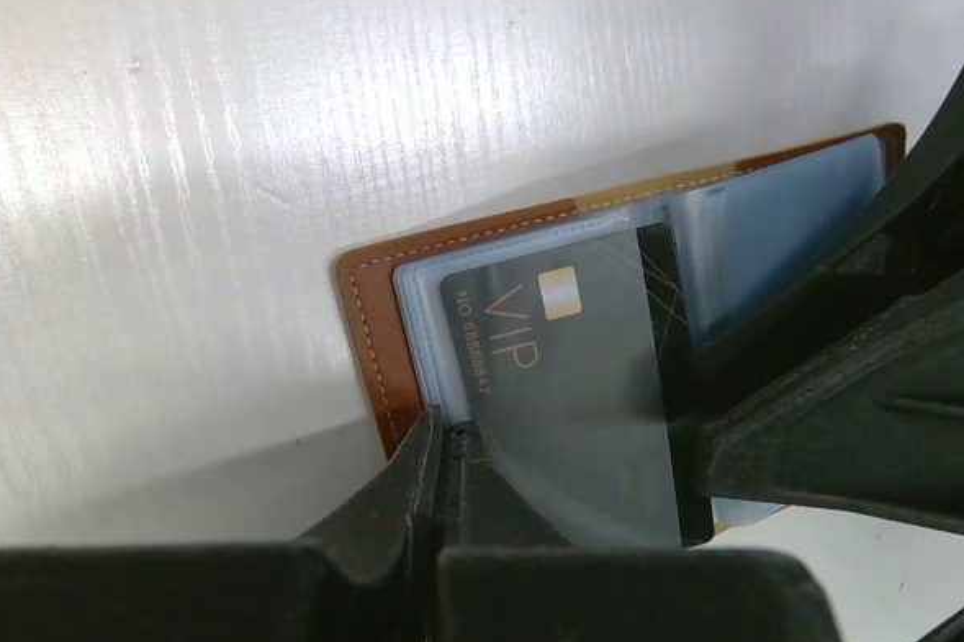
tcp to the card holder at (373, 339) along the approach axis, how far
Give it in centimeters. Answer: 1.3 cm from the fingertips.
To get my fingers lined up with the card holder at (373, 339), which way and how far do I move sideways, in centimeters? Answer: Approximately 1.8 cm to the left.
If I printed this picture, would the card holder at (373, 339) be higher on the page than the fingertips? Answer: Yes.
